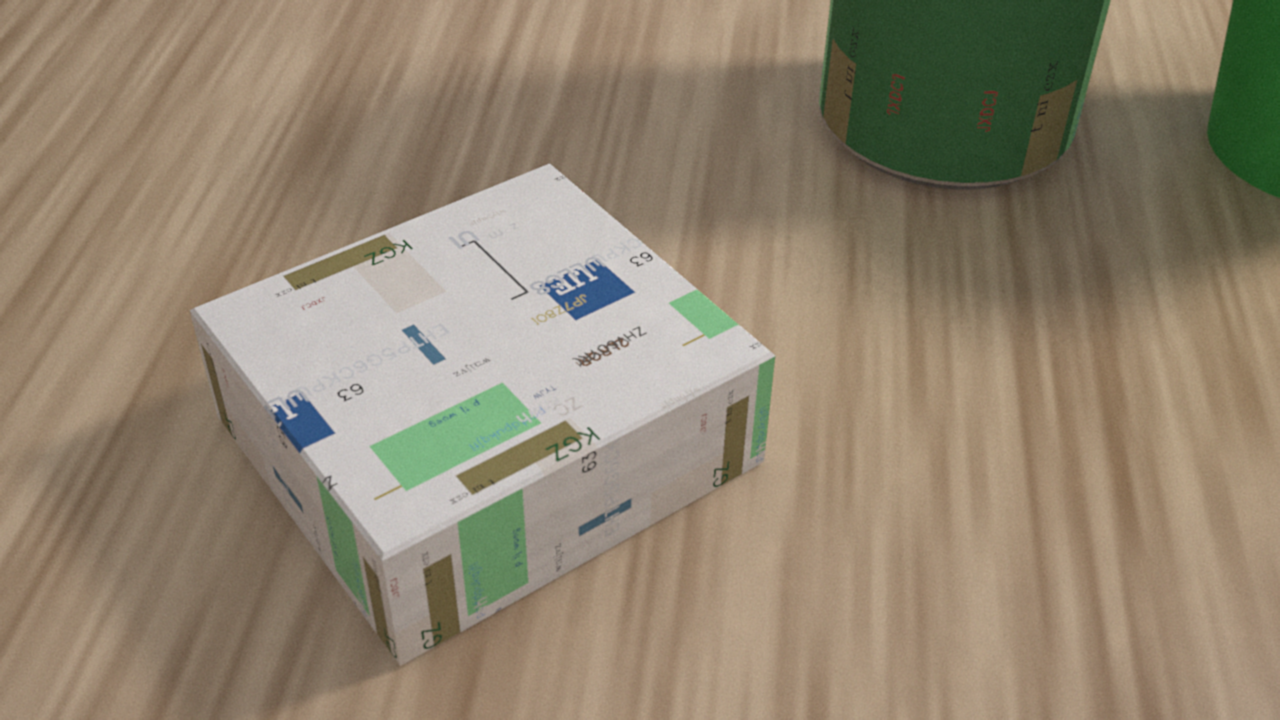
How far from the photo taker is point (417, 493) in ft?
0.78

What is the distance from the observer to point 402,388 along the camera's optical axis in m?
0.26

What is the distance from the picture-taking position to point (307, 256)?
332 mm

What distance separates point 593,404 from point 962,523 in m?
0.08

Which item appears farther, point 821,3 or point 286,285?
point 821,3

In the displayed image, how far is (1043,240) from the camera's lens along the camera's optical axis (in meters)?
0.34

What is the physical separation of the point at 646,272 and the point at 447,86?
0.13 meters

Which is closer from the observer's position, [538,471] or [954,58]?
[538,471]

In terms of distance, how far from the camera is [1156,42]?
40.7 cm

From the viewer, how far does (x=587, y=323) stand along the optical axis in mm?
270

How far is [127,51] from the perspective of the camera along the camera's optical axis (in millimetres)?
396

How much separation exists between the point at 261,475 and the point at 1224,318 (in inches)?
8.31

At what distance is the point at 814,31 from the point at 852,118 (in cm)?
6.6

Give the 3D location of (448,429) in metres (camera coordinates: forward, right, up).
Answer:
(0.249, -0.033, -0.012)

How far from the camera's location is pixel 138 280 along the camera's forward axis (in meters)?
0.32

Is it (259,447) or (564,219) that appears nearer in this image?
(259,447)

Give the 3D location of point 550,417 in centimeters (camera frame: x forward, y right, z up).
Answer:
(25.2, -1.6, -1.0)

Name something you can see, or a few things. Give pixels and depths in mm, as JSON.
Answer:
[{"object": "box", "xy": [482, 400], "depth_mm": 255}]
